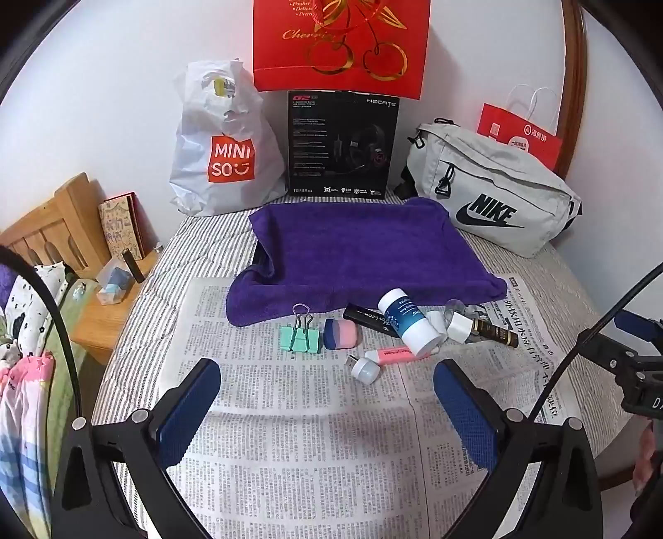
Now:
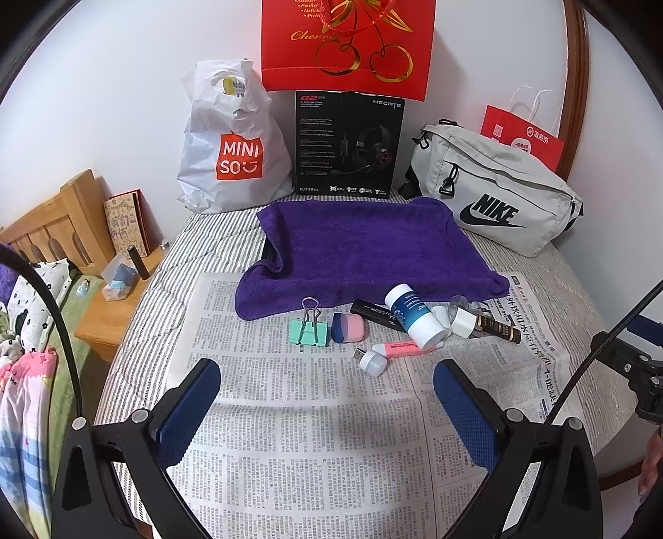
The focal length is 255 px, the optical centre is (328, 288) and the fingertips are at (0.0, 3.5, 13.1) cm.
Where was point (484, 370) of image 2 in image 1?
[480, 376]
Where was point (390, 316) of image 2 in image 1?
[383, 321]
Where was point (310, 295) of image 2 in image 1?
[301, 301]
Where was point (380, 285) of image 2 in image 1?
[373, 289]
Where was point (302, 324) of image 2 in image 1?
[293, 331]
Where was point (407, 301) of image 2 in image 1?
[401, 307]
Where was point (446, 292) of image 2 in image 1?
[441, 296]
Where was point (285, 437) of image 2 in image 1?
[276, 446]
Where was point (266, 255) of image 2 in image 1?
[257, 260]
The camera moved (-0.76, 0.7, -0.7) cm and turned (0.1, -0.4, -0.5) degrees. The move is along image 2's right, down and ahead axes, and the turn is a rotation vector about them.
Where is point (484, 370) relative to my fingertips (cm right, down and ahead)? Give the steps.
Same point in image 1: (480, 376)
Lens distortion: too large to triangulate
Depth by eye ≈ 25.3 cm
Right of the camera ≈ 18.7 cm
Down from the camera ≈ 9.9 cm
Offset = (right, down, depth) − fingertips = (18.7, 9.9, 25.3) − (0.0, 3.5, 13.1) = (18.7, 6.4, 12.2) cm
Would closing now pinch that exact spot? no
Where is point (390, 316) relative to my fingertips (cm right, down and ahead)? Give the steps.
Same point in image 1: (383, 321)
Lens distortion: small
Corrected for the turn = (383, 321) rotated by (-0.1, 0.4, 0.5) degrees = (385, 322)
Disparity in y = 322 − 316 = 6 px, too small to triangulate
Depth by eye ≈ 30.2 cm
Right of the camera ≈ 7.5 cm
Down from the camera ≈ 3.4 cm
Offset = (right, down, depth) − fingertips = (7.5, 3.4, 30.2) − (0.0, 3.5, 13.1) = (7.5, -0.1, 17.1) cm
Would closing now pinch that exact spot? no
